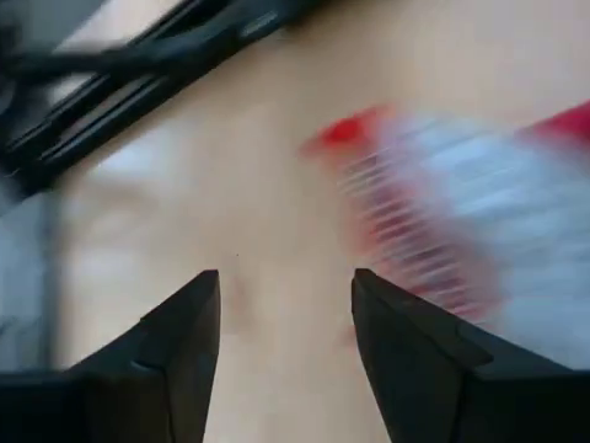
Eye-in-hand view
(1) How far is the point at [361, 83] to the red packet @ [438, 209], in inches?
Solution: 3.9 in.
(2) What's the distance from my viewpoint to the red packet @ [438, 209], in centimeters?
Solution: 23.2 cm.
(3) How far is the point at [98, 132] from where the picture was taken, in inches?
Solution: 15.2 in.
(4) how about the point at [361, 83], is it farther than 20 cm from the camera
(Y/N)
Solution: Y.
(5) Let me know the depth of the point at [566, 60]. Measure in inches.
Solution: 8.6 in.
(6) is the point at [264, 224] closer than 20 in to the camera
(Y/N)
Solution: Y.
